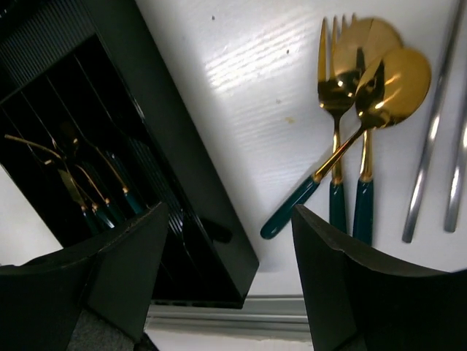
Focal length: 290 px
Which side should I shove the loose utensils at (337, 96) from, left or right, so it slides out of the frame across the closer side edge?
left
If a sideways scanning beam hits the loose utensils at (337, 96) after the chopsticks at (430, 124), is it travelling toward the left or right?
left
